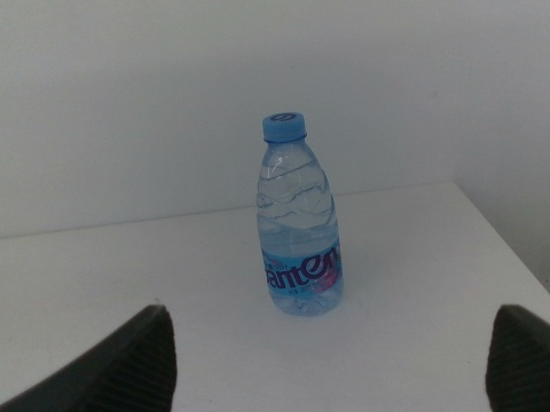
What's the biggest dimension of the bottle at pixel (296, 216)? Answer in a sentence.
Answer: The maximum extent of the bottle at pixel (296, 216) is roughly 0.167 metres.
